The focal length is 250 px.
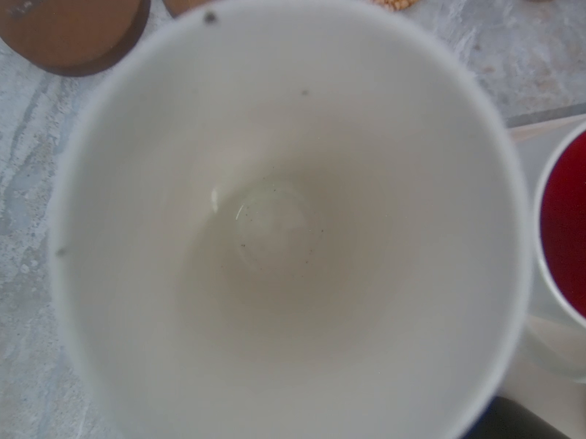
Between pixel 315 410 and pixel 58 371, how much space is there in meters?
0.20

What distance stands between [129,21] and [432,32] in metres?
0.22

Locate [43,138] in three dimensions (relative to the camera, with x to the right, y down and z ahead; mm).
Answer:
(-180, -55, 165)

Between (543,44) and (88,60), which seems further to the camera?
(543,44)

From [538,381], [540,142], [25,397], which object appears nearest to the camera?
[540,142]

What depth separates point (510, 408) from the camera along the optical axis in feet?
0.56

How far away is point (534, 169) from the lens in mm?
105

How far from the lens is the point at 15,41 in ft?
0.51

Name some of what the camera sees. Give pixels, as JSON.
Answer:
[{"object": "light blue mug", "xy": [289, 228]}]

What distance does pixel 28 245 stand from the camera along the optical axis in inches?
6.32

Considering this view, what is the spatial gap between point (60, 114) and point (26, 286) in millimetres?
117

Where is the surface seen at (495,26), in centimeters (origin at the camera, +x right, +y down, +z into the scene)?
(14.8, -13.3, 19.7)

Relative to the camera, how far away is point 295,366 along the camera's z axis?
8.2 centimetres

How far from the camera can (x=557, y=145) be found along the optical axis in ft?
0.34

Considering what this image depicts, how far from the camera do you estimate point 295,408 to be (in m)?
0.07

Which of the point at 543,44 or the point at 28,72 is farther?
the point at 543,44

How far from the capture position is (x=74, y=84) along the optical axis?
169mm

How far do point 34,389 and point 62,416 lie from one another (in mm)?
27
